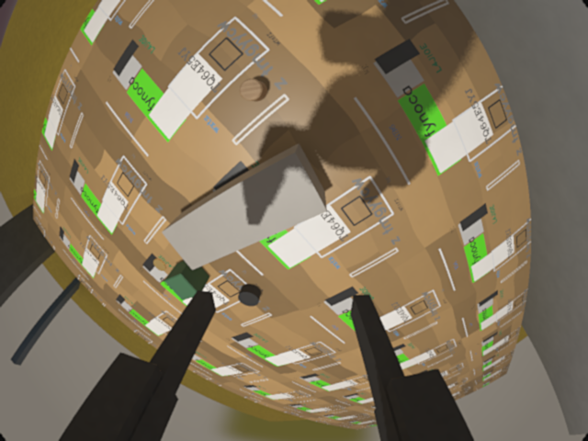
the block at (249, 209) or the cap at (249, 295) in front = the block
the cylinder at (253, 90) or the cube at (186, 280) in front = the cylinder
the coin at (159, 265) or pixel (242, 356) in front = the coin at (159, 265)
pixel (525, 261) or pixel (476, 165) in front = pixel (476, 165)
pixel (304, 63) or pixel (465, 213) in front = pixel (304, 63)
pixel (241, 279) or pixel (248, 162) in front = pixel (248, 162)
